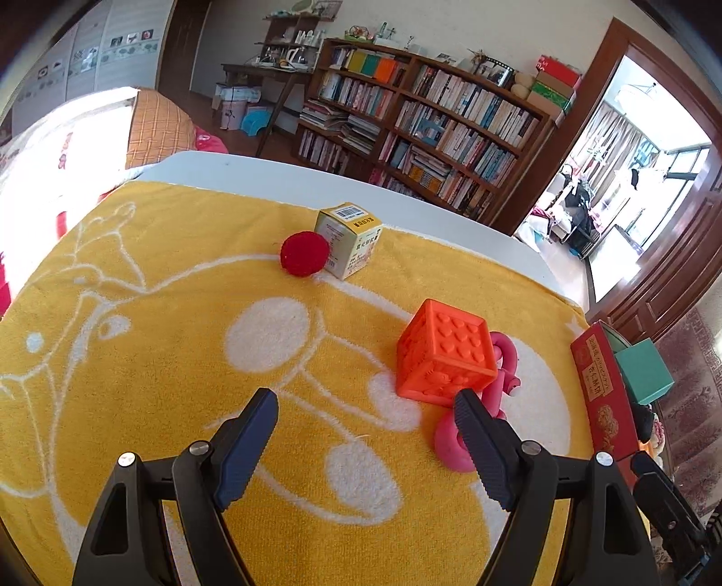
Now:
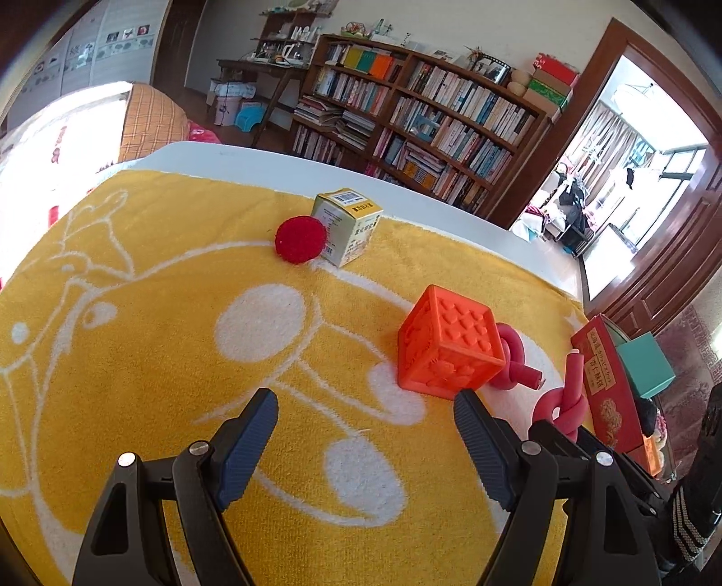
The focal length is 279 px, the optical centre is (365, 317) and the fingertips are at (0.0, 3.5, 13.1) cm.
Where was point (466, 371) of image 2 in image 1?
[460, 381]
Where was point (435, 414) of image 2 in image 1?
[430, 421]
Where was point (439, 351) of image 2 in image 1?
[433, 363]
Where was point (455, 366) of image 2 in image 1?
[449, 376]
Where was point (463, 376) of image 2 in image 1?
[457, 386]
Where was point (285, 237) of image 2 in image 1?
[290, 252]
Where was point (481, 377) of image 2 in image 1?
[475, 386]
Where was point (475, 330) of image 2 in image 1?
[469, 342]
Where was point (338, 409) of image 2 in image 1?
[339, 416]
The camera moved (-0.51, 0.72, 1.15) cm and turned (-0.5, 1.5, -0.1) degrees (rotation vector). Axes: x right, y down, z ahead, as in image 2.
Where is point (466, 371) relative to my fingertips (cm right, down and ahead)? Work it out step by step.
Same point in image 1: (460, 381)
Lens distortion: small
Without the rotation = (460, 381) rotated by (0.5, -1.5, 0.1) degrees = (452, 378)
Disparity in x = 452 - 466 = -14 px
Pixels from centre = 452 - 365 = 87 px
Depth = (focal length × move right - pixels from centre × move ahead) / disparity = (279 × (-0.51) - 87 × 1.15) / (-14) = (-142.29 - 100.05) / (-14) = -242.34 / (-14) = 17.3 cm
Right of the camera ≈ 6.7 cm
Down from the camera ≈ 3.6 cm
Offset = (right, down, depth) - fingertips = (6.7, 3.6, 17.3) - (0.0, 3.5, 13.1) = (6.7, 0.1, 4.2) cm
Would the fingertips close on that exact spot? no
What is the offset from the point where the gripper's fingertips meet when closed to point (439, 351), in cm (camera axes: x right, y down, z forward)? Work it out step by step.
Same point in image 1: (433, 363)
Lens distortion: small
Without the rotation = (433, 363) rotated by (0.5, -1.5, 0.1) degrees = (425, 360)
Disparity in x = 425 - 439 = -14 px
Pixels from centre = 425 - 365 = 60 px
Depth = (focal length × move right - pixels from centre × move ahead) / disparity = (279 × (-0.51) - 60 × 1.15) / (-14) = (-142.29 - 69) / (-14) = -211.29 / (-14) = 15.1 cm
Right of the camera = (x - centre x) × depth / focal length = (439 - 365) × 15.1 / 279 = 4.0 cm
Down from the camera = (y - centre y) × depth / focal length = (351 - 317) × 15.1 / 279 = 1.8 cm
Offset = (right, down, depth) - fingertips = (4.0, 1.8, 15.1) - (0.0, 3.5, 13.1) = (4.0, -1.7, 2.0) cm
Would the fingertips close on that exact spot? no
